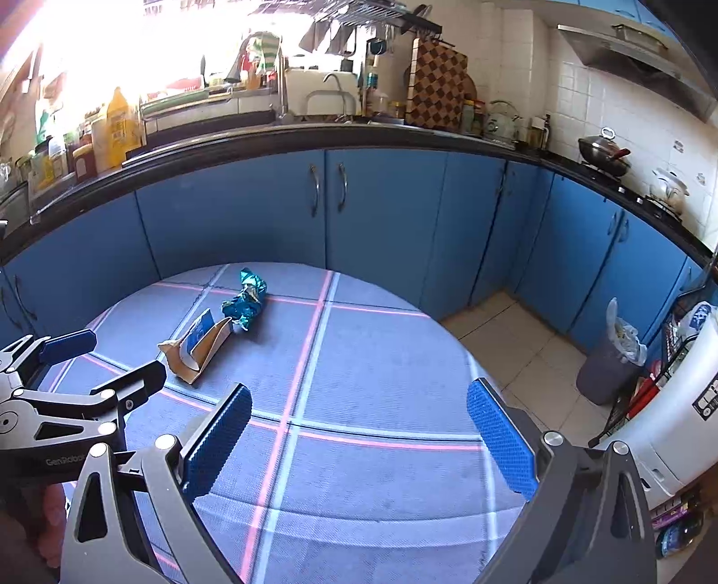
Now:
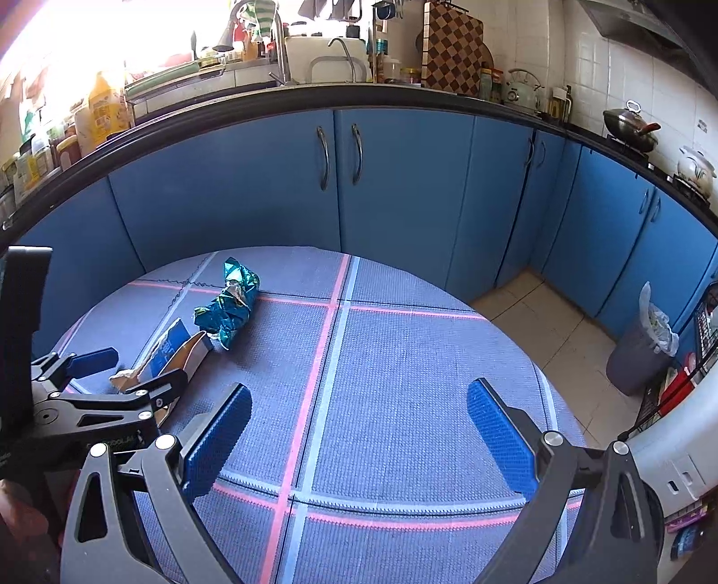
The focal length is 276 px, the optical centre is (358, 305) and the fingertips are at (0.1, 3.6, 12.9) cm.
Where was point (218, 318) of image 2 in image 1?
[241, 308]
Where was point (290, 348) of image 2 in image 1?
[287, 332]
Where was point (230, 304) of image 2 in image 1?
[248, 300]
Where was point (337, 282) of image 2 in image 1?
[323, 288]
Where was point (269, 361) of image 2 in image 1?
[273, 339]
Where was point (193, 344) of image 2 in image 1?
[222, 326]
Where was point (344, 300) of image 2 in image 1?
[328, 301]
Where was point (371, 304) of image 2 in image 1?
[347, 304]
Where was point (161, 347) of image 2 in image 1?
[196, 327]
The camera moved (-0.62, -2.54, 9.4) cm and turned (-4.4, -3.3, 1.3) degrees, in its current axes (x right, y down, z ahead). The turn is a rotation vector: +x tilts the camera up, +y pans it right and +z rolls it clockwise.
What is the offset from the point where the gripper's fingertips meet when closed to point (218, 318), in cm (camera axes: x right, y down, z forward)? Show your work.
Match in image 1: (241, 308)
Lens distortion: small
With the camera's turn undone = (241, 308) rotated by (4.4, 3.3, -1.3) degrees = (259, 289)
Shift in x = 259 - 218 = 41 px
Pixels from centre = 259 - 358 = -99 px
Depth = (focal length × move right - pixels from centre × move ahead) / shift = (276 × (-0.62) - (-99) × 9.4) / 41 = (-171.12 - (-930.6)) / 41 = 759.48 / 41 = 18.5 cm
Right of the camera ≈ -10.4 cm
Down from the camera ≈ 1.0 cm
From the fingertips = (right, down, depth) - fingertips = (-10.4, 1.0, 18.5) - (0.1, 3.6, 12.9) = (-10.5, -2.6, 5.6) cm
Between the fingers? no
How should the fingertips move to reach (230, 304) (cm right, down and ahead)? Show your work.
Match in image 1: (248, 300)
Lens distortion: small
With the camera's turn undone = (248, 300) rotated by (4.4, 3.3, -1.3) degrees = (265, 281)
Shift in x = 265 - 230 = 35 px
Pixels from centre = 265 - 358 = -93 px
Depth = (focal length × move right - pixels from centre × move ahead) / shift = (276 × (-0.62) - (-93) × 9.4) / 35 = (-171.12 - (-874.2)) / 35 = 703.08 / 35 = 20.1 cm
Right of the camera ≈ -10.1 cm
Down from the camera ≈ 0.0 cm
From the fingertips = (right, down, depth) - fingertips = (-10.1, 0.0, 20.1) - (0.1, 3.6, 12.9) = (-10.2, -3.6, 7.2) cm
Between the fingers? no
